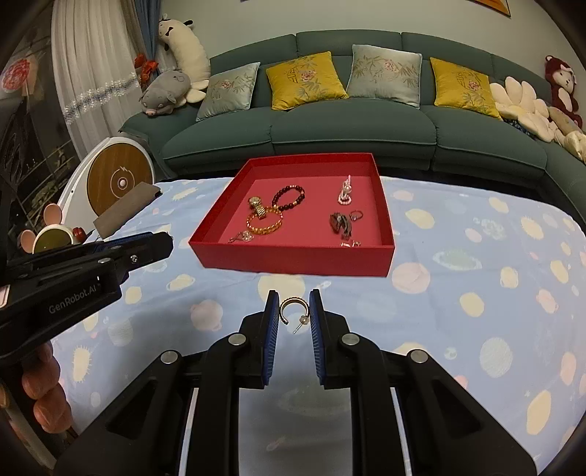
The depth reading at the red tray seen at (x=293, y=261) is 0.245 meters.
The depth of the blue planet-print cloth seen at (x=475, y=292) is 0.192 meters.
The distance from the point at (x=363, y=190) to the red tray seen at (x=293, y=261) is 0.206 meters.
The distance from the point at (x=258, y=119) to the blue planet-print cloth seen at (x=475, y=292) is 1.069 meters.
